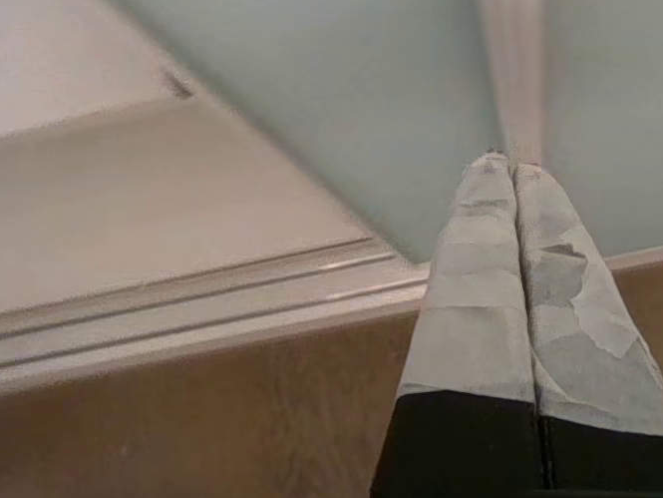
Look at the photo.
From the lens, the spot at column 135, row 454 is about 973 millimeters away.
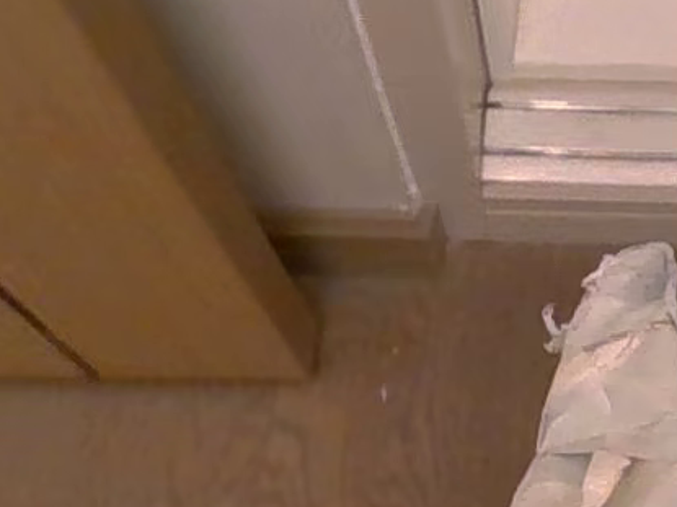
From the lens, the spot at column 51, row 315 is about 711 millimeters away.
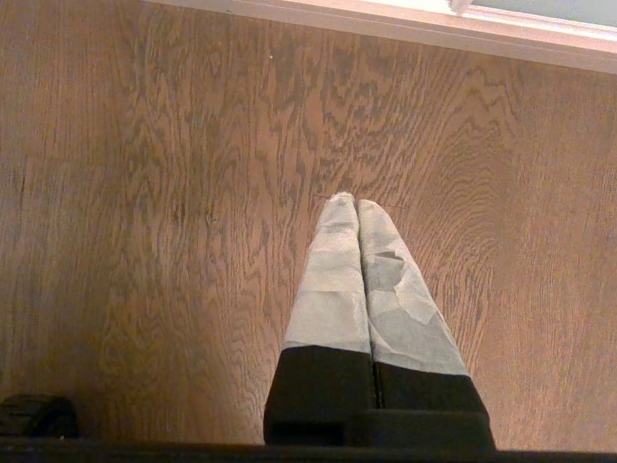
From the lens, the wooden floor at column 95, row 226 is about 558 millimeters away.
